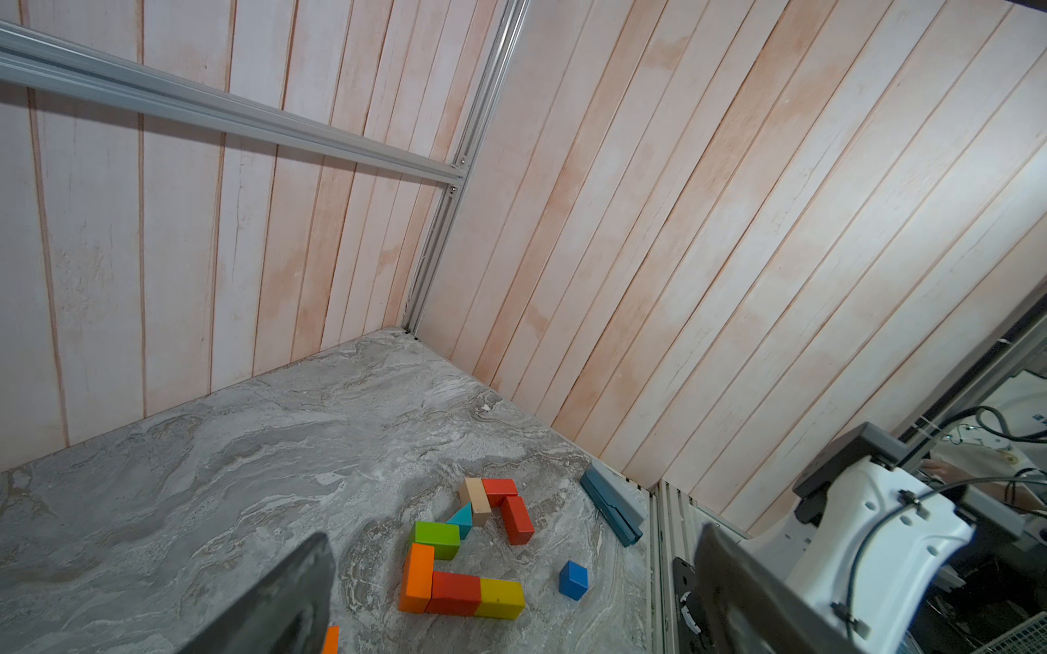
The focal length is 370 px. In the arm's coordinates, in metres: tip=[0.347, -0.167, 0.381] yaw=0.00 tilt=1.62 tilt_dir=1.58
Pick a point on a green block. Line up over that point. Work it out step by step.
Green block: pixel (434, 534)
Spot straight below the gripper: below the picture
Gap right in the picture ≈ 0.025 m
Gap up in the picture ≈ 0.265 m
Picture right, in the arm's axes = (cos(yaw), sin(yaw)) = (cos(0.00), sin(0.00)) = (1.000, 0.000)
Picture up, in the arm's axes = (-sin(yaw), cos(yaw)) = (0.000, 1.000)
Move = gap right × picture right + gap up × picture up = 0.025 × (1.000, 0.000) + 0.265 × (0.000, 1.000) = (0.025, 0.265) m
Target = tip + move = (0.347, -0.167) + (0.025, 0.265) = (0.372, 0.098) m
Distance to move = √(0.025² + 0.265²) = 0.266 m
Already lined up (within 0.02 m)? 0.266 ≥ 0.02, so no
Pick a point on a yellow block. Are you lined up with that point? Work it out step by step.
Yellow block: pixel (499, 593)
Spot straight below the gripper: below the picture
Gap right in the picture ≈ 0.118 m
Gap up in the picture ≈ 0.220 m
Picture right, in the arm's axes = (cos(yaw), sin(yaw)) = (cos(0.00), sin(0.00)) = (1.000, 0.000)
Picture up, in the arm's axes = (-sin(yaw), cos(yaw)) = (0.000, 1.000)
Move = gap right × picture right + gap up × picture up = 0.118 × (1.000, 0.000) + 0.220 × (0.000, 1.000) = (0.118, 0.220) m
Target = tip + move = (0.347, -0.167) + (0.118, 0.220) = (0.465, 0.053) m
Distance to move = √(0.118² + 0.220²) = 0.250 m
Lined up (within 0.02 m)? 0.250 ≥ 0.02, so no
